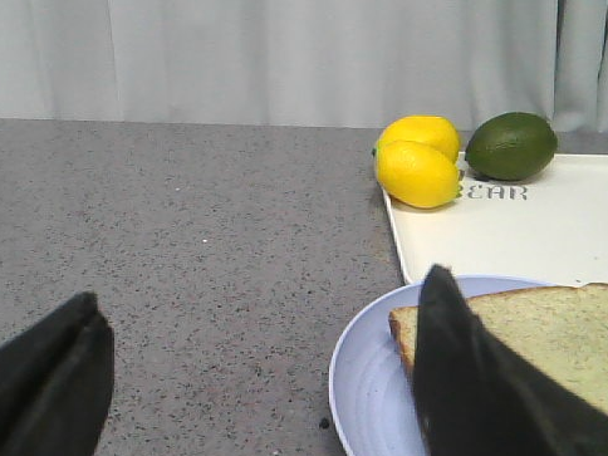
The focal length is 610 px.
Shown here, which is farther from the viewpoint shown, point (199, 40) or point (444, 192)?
point (199, 40)

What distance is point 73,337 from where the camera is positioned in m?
0.09

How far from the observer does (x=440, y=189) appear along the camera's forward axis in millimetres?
555

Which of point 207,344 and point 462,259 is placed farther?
point 462,259

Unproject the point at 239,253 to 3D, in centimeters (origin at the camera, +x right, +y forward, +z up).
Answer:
(-5.3, 50.6, -2.1)

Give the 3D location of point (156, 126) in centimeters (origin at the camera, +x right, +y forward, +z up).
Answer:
(-18.3, 75.3, 12.6)

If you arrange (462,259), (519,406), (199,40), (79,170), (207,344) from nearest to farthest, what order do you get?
(519,406) → (207,344) → (462,259) → (79,170) → (199,40)

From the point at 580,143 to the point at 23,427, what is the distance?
0.76m

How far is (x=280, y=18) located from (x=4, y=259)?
0.40 metres

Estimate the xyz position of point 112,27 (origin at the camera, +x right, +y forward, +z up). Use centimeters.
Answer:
(-22.0, 69.3, 23.1)

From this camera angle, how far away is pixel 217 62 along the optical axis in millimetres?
723

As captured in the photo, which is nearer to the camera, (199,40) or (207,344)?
(207,344)

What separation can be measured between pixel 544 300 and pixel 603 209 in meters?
0.27

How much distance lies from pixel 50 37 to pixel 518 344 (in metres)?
0.61

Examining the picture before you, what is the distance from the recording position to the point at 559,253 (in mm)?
524

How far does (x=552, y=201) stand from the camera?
604 mm

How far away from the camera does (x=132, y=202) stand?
0.58m

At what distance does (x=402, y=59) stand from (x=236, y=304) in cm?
41.3

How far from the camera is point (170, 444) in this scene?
0.34m

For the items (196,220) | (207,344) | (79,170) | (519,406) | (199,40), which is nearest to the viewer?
(519,406)

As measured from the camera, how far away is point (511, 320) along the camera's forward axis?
0.36m

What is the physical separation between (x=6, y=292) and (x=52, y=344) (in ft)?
1.34

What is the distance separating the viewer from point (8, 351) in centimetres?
8.4
